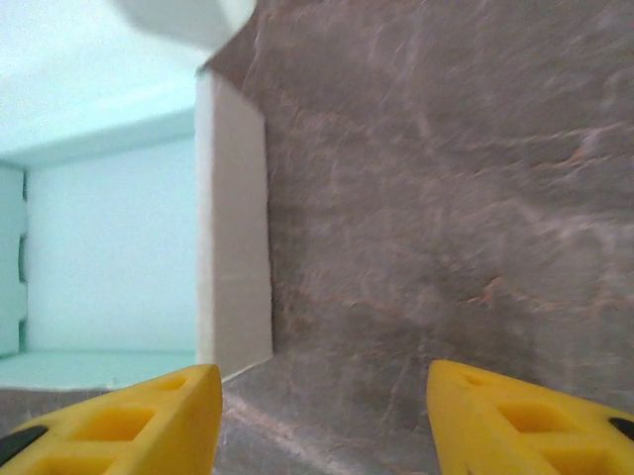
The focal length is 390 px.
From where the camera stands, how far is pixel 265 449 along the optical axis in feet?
0.502

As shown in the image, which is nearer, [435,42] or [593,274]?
[593,274]

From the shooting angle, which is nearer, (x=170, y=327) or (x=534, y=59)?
(x=534, y=59)

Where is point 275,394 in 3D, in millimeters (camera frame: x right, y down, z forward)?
(-18, 64, 154)

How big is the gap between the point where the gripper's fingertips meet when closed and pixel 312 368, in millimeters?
59

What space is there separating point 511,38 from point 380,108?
5.1 centimetres

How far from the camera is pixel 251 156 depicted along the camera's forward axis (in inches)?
6.00

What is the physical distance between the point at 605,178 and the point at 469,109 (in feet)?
0.163

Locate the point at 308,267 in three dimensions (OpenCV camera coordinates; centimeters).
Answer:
(-0.5, 1.3, 15.4)

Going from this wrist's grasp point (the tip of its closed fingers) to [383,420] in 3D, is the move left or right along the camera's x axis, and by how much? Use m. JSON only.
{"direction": "right", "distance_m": 0.022}

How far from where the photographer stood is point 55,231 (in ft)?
0.657

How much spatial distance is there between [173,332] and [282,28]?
0.468ft

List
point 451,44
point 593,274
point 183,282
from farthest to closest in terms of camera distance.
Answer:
point 183,282 > point 451,44 > point 593,274

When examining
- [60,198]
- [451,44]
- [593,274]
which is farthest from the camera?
[60,198]

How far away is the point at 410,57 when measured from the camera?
0.149m

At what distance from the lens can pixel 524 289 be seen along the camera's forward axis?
12.8cm

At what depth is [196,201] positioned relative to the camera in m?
0.125

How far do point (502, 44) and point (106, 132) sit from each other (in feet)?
0.545

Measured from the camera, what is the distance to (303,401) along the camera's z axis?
150mm

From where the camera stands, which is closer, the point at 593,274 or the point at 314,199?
the point at 593,274

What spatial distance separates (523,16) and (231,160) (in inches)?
4.57

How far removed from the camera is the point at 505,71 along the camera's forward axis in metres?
0.137

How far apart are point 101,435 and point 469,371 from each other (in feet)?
0.242

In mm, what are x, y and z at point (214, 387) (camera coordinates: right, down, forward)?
(-25, 36, 89)

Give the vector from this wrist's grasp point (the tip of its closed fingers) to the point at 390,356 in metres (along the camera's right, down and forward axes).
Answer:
(0.025, 0.009, 0.047)

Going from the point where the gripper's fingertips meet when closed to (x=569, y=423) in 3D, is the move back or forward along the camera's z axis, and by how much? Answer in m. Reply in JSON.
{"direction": "back", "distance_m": 0.029}

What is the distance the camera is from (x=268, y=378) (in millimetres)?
156
